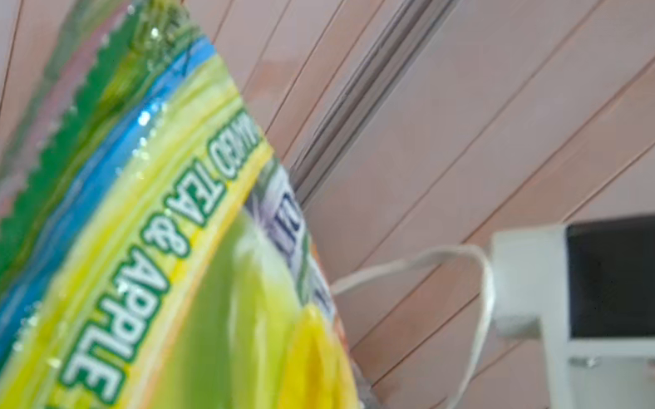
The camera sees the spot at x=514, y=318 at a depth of 17.9 centimeters.
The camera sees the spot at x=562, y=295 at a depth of 17.5 centimeters.
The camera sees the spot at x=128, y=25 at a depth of 7.9 centimeters.
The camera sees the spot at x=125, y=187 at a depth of 6.7 centimeters.
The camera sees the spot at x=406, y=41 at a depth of 72.1 centimeters.
